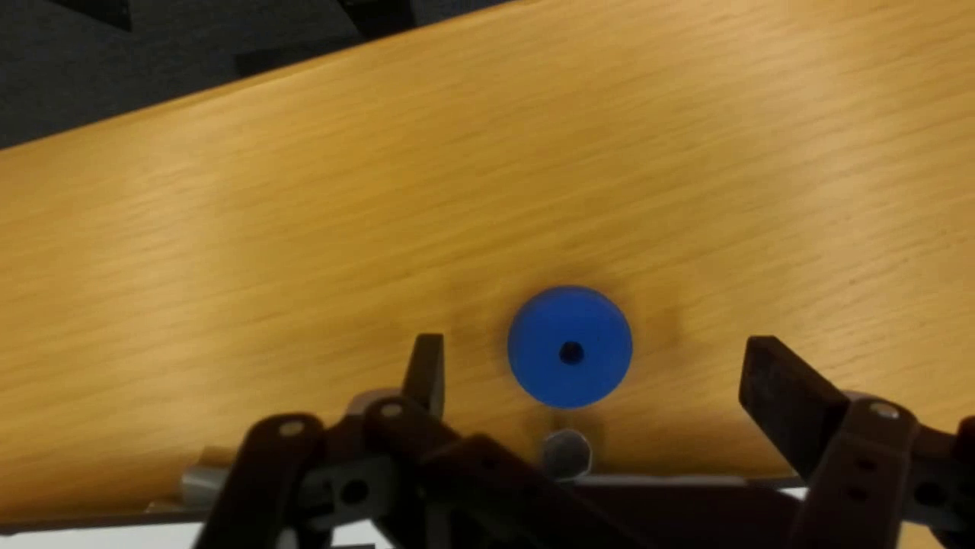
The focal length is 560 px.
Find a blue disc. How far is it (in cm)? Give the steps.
Location: (544, 328)
Endpoints: (525, 390), (613, 303)
Apparent span = √((613 − 525)² + (390 − 303)²) = 124 px
Physical span ≈ 3.8 cm
Distance = focal length × physical span / apparent span = 560 × 3.8 / 124 = 17.2 cm
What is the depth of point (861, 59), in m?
0.166
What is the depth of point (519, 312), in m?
0.173
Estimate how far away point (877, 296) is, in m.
0.182
